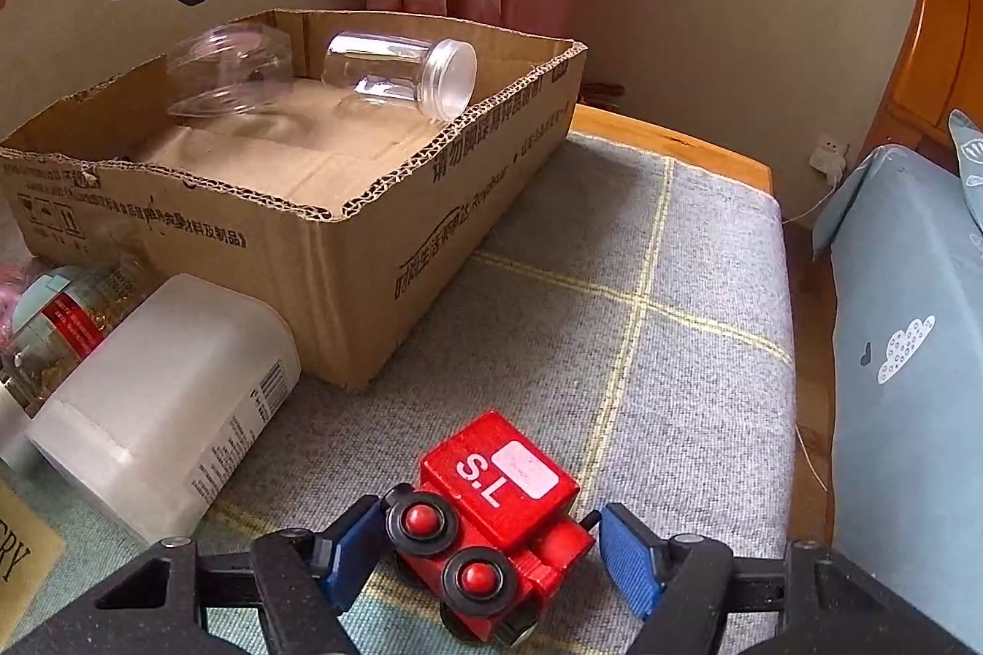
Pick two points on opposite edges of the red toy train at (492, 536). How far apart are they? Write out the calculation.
Actual size ≈ 4.6 cm
Edge pixels: (420, 466), (553, 596)
Apparent size = √((553 − 420)² + (596 − 466)²) = 186 px
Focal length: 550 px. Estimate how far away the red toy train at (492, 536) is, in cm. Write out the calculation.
Distance = focal length × actual size ÷ apparent size = 550 × 4.6 ÷ 186 = 13.6 cm
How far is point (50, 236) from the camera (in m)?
0.20
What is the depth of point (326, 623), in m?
0.07
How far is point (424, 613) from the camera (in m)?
0.15
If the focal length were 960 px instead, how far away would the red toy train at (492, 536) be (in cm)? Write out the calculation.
Distance = focal length × actual size ÷ apparent size = 960 × 4.6 ÷ 186 = 23.7 cm
